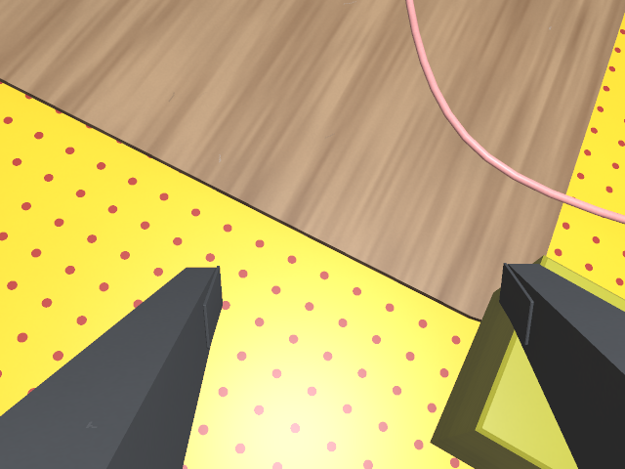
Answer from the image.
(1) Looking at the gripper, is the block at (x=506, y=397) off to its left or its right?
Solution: Right
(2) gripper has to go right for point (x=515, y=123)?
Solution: Yes
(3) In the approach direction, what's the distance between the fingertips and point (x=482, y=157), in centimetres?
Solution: 9 centimetres
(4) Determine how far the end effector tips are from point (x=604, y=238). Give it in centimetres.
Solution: 12 centimetres
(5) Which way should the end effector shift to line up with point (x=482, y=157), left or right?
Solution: Right
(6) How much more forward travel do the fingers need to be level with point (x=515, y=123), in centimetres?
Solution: 10 centimetres
